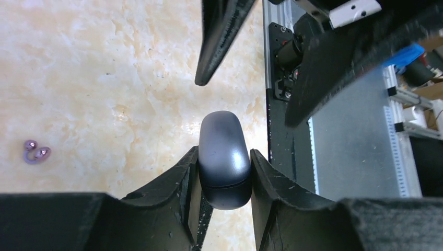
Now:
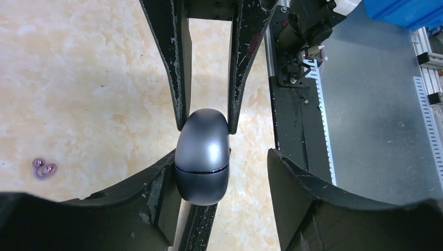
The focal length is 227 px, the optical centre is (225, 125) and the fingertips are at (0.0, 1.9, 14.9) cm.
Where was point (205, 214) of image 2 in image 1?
[204, 214]
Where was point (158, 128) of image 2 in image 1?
[159, 123]
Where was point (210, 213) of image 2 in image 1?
[208, 213]
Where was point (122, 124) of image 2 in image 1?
[124, 115]
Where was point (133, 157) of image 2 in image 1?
[132, 150]
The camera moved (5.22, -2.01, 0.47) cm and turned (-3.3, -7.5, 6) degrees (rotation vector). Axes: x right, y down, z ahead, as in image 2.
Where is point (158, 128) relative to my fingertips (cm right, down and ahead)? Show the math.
Same point in image 1: (159, 123)
Lens distortion: small
With the camera's turn undone = (159, 123) rotated by (3.3, 7.5, -6) degrees = (190, 115)
Disparity in x = 190 − 158 = 32 px
Pixels from centre = 190 − 225 = -35 px
Depth = (focal length × move right − pixels from centre × move ahead) ÷ disparity = (227 × 5.22 − (-35) × 0.47) ÷ 32 = (1184.94 − (-16.45)) ÷ 32 = 1201.39 ÷ 32 = 37.5 cm
Right of the camera = (x − centre x) × depth ÷ focal length = (158 − 225) × 37.5 ÷ 227 = -11.1 cm
Down from the camera = (y − centre y) × depth ÷ focal length = (128 − 125) × 37.5 ÷ 227 = 0.5 cm
Offset = (right, down, depth) − fingertips = (-11.1, 0.5, 37.5) − (0.0, 1.9, 14.9) = (-11.1, -1.4, 22.6) cm
Would the fingertips close on that exact spot? no
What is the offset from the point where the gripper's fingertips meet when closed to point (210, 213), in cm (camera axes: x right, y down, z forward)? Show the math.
Same point in image 1: (208, 213)
Lens distortion: small
With the camera's turn undone = (208, 213) rotated by (3.3, 7.5, -6) degrees = (246, 198)
Disparity in x = 246 − 210 = 36 px
Pixels from centre = 246 − 225 = 21 px
Depth = (focal length × move right − pixels from centre × move ahead) ÷ disparity = (227 × 5.22 − 21 × 0.47) ÷ 36 = (1184.94 − 9.87) ÷ 36 = 1175.07 ÷ 36 = 32.6 cm
Right of the camera = (x − centre x) × depth ÷ focal length = (210 − 225) × 32.6 ÷ 227 = -2.2 cm
Down from the camera = (y − centre y) × depth ÷ focal length = (213 − 125) × 32.6 ÷ 227 = 12.6 cm
Offset = (right, down, depth) − fingertips = (-2.2, 12.6, 32.6) − (0.0, 1.9, 14.9) = (-2.2, 10.7, 17.7) cm
Would the fingertips close on that exact spot? no
